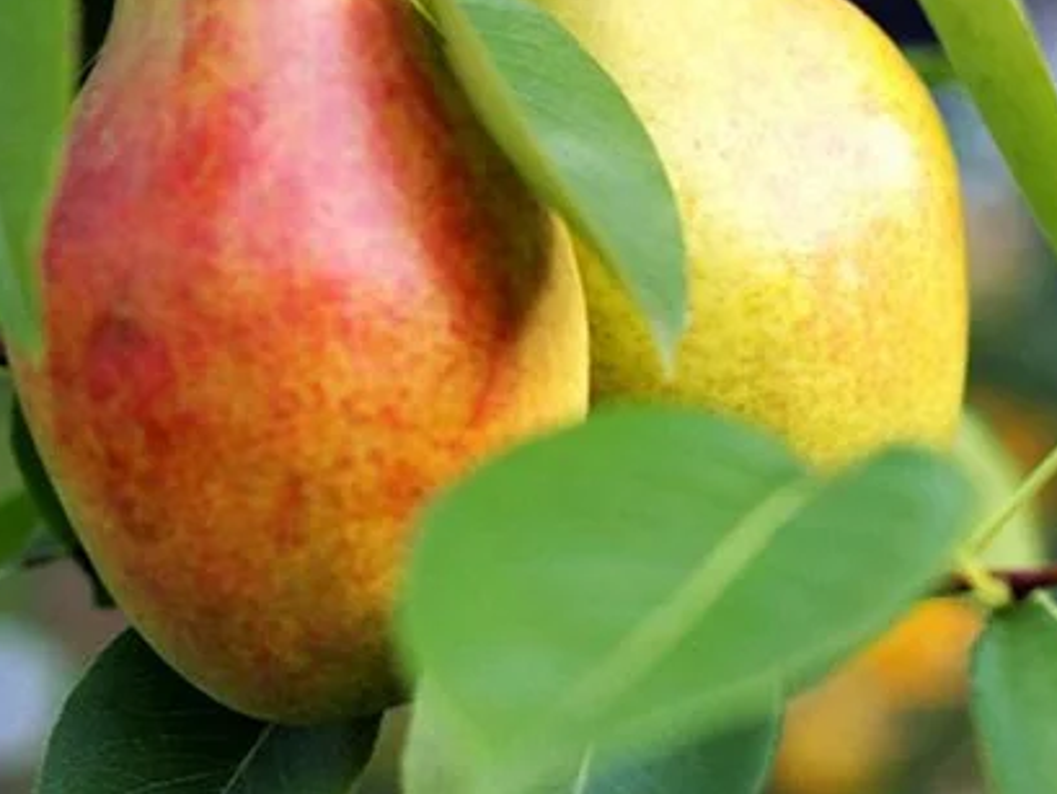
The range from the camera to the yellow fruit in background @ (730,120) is 55.3 centimeters.
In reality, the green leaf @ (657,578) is 3.2 centimeters wide.
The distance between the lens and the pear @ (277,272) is 50.0 centimeters.
